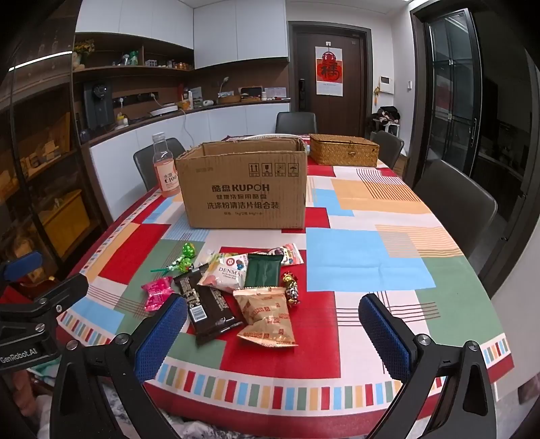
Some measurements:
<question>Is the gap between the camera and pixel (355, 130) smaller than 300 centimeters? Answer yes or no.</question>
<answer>Yes</answer>
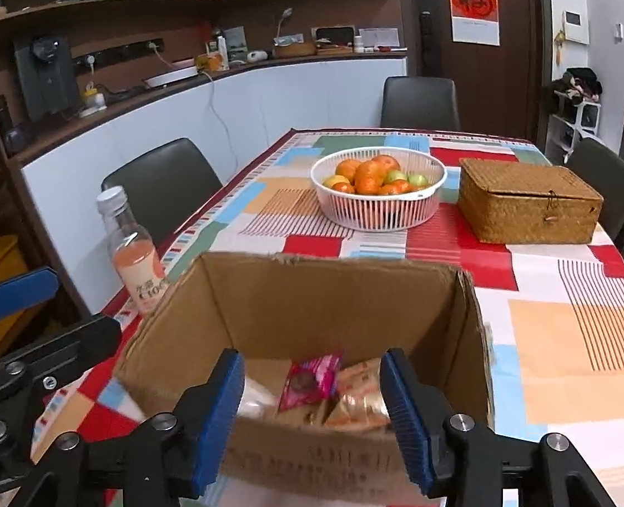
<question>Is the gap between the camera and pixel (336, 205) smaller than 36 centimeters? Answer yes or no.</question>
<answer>No</answer>
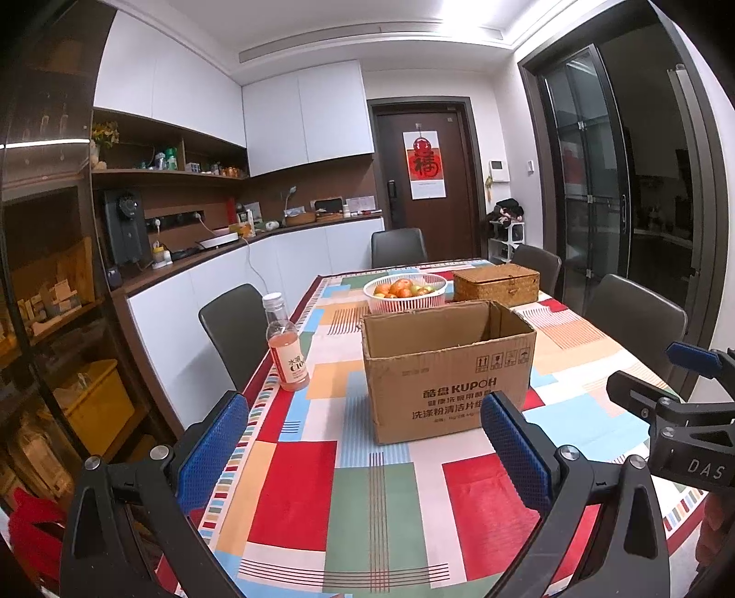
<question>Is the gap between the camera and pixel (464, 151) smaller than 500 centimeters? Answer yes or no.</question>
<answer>Yes</answer>
